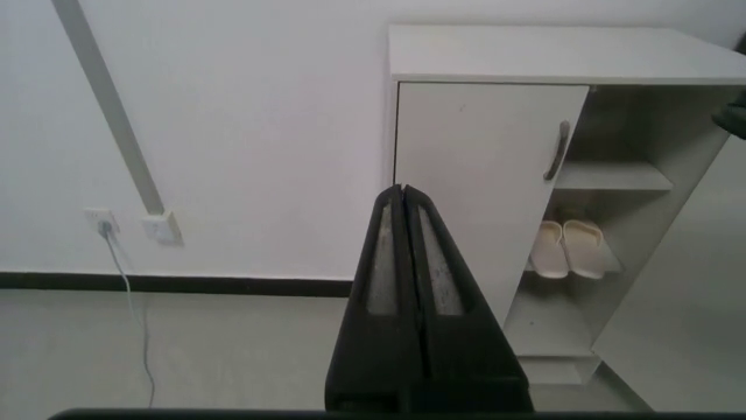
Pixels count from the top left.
Right or left: which direction should I push the white slipper to close its gap with the photo's centre line?
left

If the two were slid sideways, each keeping its distance from the camera, until they overlapped in the picture, which of the white slipper or the curved metal handle would be on top?
the curved metal handle

If this photo were printed on thin paper and viewed from the back against a light, which side would the white slipper be on, right or left?
left

Suppose someone stood far beyond both objects, looking straight back toward the camera. Which would be farther from them, the white slipper or the curved metal handle?
the curved metal handle

Someone directly in front of the camera, looking back at it, wants to face the curved metal handle. Should they turn left or right?
left

Measuring sideways from the curved metal handle, which edge of the frame, right or left, could a ruler reach only in the longest distance?
left

